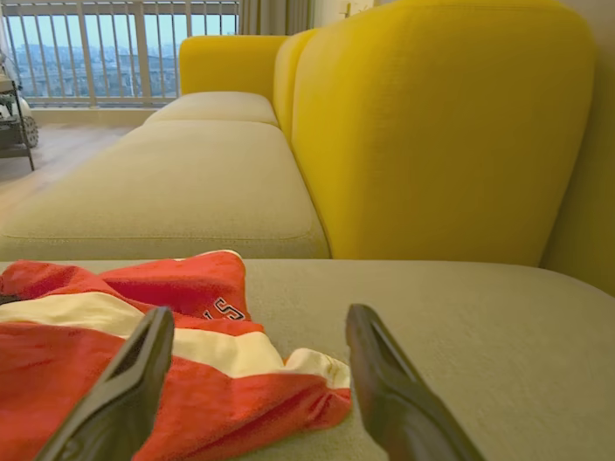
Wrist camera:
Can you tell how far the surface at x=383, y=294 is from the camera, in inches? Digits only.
17.1
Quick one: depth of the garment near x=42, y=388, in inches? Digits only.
8.5
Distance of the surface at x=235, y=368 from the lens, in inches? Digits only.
9.9
